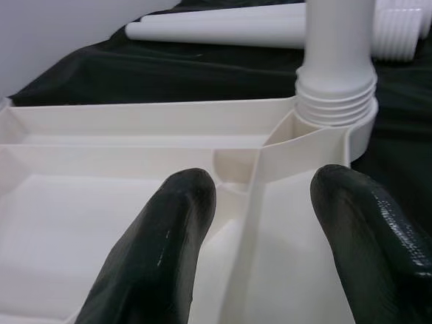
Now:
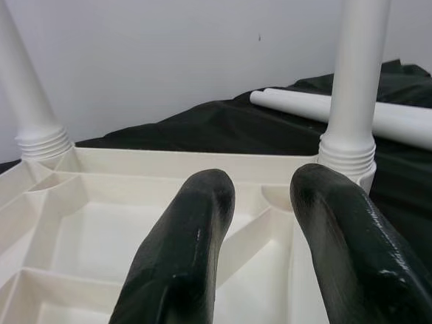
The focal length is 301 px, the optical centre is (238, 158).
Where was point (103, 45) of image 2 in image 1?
out of view
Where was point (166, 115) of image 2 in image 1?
[21, 82]
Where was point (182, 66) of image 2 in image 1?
[14, 11]
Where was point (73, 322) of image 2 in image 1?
out of view
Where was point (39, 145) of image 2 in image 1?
out of view
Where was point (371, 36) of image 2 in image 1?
out of view
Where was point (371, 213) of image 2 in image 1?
on the gripper
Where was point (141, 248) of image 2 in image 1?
on the gripper
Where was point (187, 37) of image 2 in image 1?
out of view
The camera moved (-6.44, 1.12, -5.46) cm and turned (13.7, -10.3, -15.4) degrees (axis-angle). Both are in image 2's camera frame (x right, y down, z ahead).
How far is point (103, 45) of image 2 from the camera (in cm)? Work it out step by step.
In image 1: out of view, so can't triangulate
Estimated depth ~ 42.1 cm
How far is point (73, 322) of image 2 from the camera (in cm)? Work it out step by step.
In image 1: out of view, so can't triangulate
Estimated depth ~ 18.1 cm
